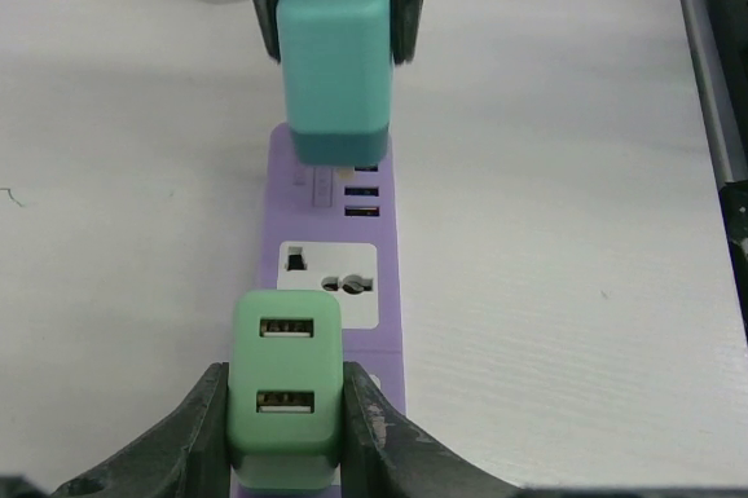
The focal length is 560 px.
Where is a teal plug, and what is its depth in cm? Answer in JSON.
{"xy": [334, 23], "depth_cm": 12.4}
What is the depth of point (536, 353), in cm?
20.8
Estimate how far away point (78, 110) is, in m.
0.278
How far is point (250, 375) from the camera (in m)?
0.122
